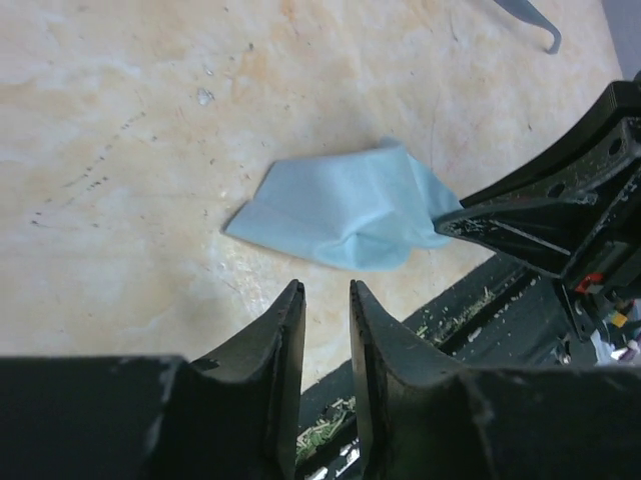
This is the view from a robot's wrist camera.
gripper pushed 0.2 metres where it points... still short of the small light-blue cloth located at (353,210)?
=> no
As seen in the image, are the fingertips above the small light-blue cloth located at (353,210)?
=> no
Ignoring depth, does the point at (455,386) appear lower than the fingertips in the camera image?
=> yes
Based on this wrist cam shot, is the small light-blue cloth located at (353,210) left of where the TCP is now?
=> no
